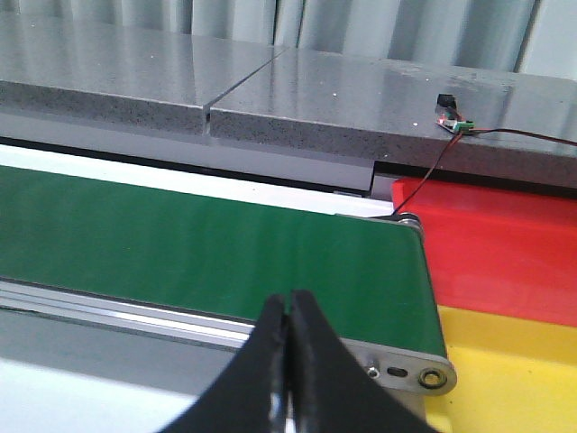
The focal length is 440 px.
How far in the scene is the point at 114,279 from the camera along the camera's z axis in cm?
28.9

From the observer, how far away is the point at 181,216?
0.369 meters

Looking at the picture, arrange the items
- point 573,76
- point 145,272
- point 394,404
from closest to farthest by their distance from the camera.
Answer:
point 394,404
point 145,272
point 573,76

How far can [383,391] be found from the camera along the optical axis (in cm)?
7.1

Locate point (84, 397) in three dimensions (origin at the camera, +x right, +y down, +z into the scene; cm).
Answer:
(-13.1, 12.4, 29.2)

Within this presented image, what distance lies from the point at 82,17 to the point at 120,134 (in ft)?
2.759

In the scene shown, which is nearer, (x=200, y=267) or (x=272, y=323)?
(x=272, y=323)

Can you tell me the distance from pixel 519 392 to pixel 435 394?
0.105 meters

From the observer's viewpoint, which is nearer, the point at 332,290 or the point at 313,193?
the point at 332,290

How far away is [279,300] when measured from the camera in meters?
0.108

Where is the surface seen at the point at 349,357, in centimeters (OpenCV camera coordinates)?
(1.2, 2.8, 8.2)

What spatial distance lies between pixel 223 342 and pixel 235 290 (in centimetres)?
3.4

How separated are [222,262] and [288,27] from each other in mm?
971

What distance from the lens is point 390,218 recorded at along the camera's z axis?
0.402 m

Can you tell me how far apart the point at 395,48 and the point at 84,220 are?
102.7cm

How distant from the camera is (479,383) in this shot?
0.327 m

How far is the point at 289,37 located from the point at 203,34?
24.0 cm

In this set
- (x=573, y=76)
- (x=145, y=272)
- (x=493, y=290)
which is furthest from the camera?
(x=573, y=76)

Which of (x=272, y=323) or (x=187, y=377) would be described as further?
(x=187, y=377)

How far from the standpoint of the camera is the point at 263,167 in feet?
1.992

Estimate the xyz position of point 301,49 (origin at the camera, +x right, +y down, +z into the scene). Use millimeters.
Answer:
(39, -384, 1091)

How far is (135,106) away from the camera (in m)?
0.581

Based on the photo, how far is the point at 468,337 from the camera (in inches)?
14.00
